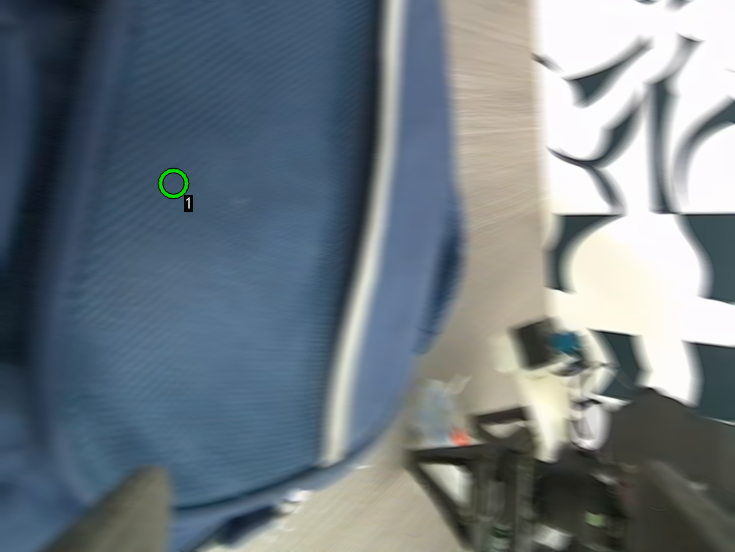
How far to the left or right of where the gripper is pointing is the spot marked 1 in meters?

left by 0.059 m

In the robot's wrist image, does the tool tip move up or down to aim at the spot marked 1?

up

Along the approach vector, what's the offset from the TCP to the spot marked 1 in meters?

~0.065 m

